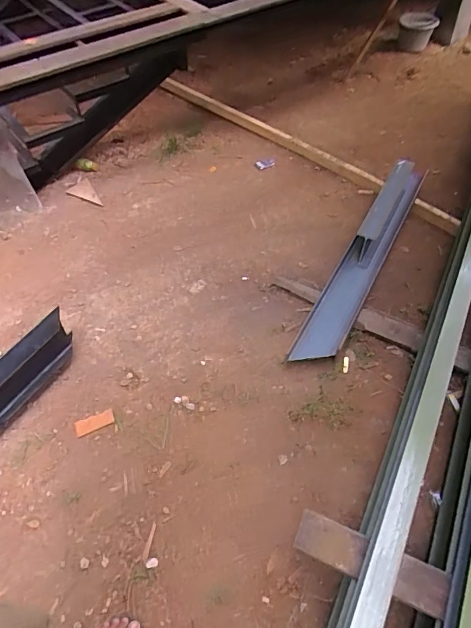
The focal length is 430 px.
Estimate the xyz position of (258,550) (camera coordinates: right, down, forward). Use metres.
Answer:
(0.061, 0.636, 1.167)

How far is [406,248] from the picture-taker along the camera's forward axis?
2.066m

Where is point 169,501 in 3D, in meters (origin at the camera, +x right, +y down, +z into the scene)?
(-0.190, 0.540, 1.246)

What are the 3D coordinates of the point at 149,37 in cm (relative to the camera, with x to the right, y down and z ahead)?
(-38.4, -123.4, 193.5)

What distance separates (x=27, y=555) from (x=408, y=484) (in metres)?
1.003

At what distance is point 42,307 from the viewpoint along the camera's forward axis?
5.676 feet

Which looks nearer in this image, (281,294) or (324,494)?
(324,494)

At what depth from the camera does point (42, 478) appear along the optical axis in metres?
1.286

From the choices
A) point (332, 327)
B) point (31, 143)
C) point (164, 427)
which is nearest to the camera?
point (164, 427)

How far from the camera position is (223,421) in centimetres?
140.3

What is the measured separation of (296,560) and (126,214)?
1620mm

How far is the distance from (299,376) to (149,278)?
74.2cm

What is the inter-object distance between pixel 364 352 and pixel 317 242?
0.642 metres

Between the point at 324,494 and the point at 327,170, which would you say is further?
the point at 327,170

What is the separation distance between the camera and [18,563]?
1.148 metres

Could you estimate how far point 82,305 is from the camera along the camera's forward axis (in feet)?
5.681

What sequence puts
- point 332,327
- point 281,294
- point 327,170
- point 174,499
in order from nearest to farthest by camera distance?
point 174,499 → point 332,327 → point 281,294 → point 327,170

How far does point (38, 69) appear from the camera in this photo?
5.221 feet

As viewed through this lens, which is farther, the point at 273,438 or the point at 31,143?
the point at 31,143

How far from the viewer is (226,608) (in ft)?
3.557

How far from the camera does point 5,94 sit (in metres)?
1.707

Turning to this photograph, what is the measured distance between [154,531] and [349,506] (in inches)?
21.62

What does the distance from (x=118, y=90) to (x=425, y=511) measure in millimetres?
2241
